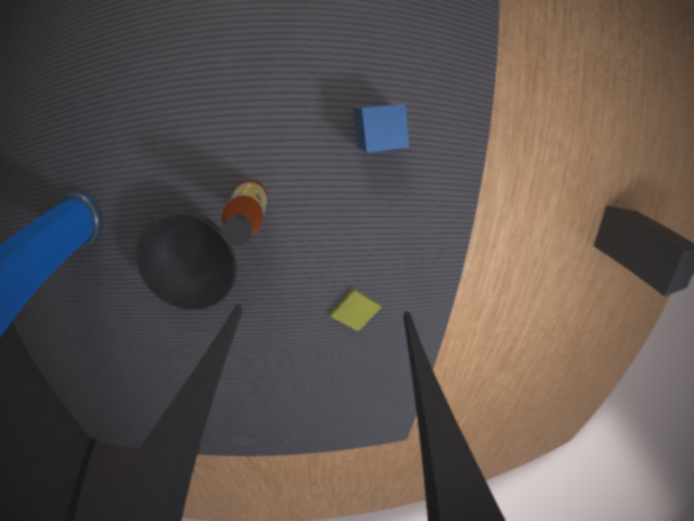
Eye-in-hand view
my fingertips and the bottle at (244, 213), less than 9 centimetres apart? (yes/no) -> no
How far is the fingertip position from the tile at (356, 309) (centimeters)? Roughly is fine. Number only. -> 39
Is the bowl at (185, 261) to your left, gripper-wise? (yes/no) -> yes
